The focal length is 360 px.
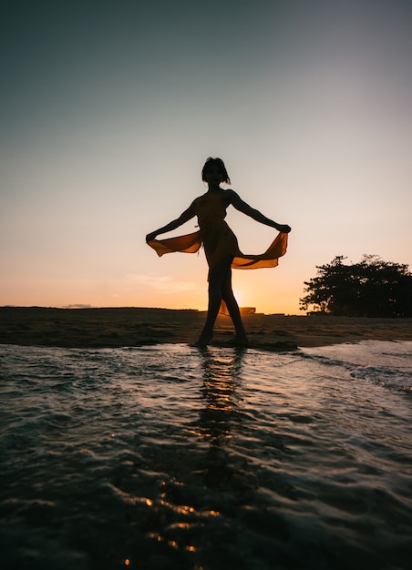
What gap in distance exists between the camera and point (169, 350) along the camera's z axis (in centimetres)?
389

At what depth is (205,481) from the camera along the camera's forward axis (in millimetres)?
955

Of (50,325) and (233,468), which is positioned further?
(50,325)

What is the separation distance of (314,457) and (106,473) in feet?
2.07

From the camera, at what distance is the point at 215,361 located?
3082 mm

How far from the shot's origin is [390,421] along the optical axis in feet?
5.15

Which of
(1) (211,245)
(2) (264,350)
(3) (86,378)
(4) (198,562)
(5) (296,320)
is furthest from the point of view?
(5) (296,320)

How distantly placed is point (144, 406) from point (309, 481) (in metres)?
0.86

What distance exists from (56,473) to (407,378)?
2.55 metres

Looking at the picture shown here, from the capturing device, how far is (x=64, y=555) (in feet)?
2.20

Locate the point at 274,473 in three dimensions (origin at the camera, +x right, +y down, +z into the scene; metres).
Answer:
(0.19, 0.53, 1.02)

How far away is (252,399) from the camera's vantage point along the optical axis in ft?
6.03

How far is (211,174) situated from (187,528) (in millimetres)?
4688

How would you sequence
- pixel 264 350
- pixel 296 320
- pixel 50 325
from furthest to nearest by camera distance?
1. pixel 296 320
2. pixel 50 325
3. pixel 264 350

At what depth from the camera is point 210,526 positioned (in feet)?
2.48

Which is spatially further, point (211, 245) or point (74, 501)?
point (211, 245)

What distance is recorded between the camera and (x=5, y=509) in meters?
0.80

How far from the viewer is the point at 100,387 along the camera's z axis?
2.01 metres

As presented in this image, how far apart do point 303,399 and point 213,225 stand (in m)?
3.37

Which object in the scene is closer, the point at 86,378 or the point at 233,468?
the point at 233,468

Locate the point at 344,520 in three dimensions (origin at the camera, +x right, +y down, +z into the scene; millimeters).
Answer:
(307, 524, 806)

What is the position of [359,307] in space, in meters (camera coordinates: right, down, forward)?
(12.31, 1.79, 29.05)

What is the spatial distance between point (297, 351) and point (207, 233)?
198 cm
